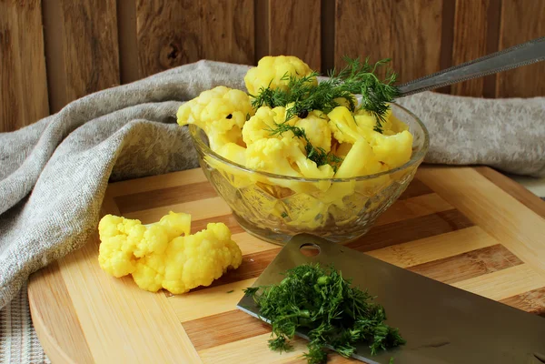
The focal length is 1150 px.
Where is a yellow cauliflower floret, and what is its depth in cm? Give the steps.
Position in the image: (165, 252)
Opposite edges: (100, 247), (240, 259)
Size in the image = √((240 - 100)² + (259 - 247)²) = 141 px
True size ≈ 8.2 cm
Depth = focal length · true size / size in the image = 1150 · 8.2 / 141 = 66.9 cm
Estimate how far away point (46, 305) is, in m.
0.67
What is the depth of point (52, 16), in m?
0.86
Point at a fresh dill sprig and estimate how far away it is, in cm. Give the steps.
Position in the image: (335, 90)
Opposite edges: (252, 101), (395, 86)
Size in the image = √((395 - 252)² + (101 - 86)²) = 144 px
True size ≈ 9.0 cm
Depth = focal length · true size / size in the image = 1150 · 9.0 / 144 = 71.9 cm
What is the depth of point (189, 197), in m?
0.79
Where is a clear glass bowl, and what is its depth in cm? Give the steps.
Position in the image: (309, 195)
Opposite edges: (223, 198), (407, 186)
Size in the image = √((407 - 223)² + (198 - 186)²) = 184 px
True size ≈ 11.2 cm
Depth = focal length · true size / size in the image = 1150 · 11.2 / 184 = 70.0 cm
